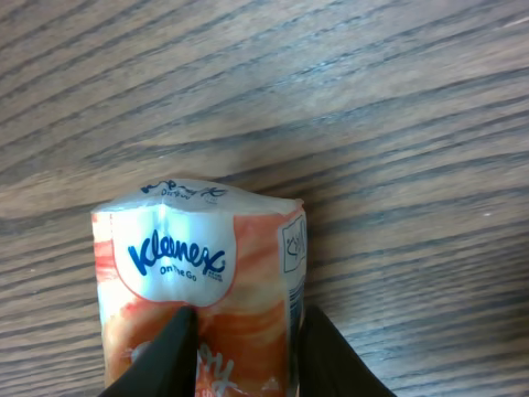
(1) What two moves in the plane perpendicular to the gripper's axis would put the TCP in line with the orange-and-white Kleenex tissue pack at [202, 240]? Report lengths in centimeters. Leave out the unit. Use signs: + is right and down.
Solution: (-0.8, -2.8)
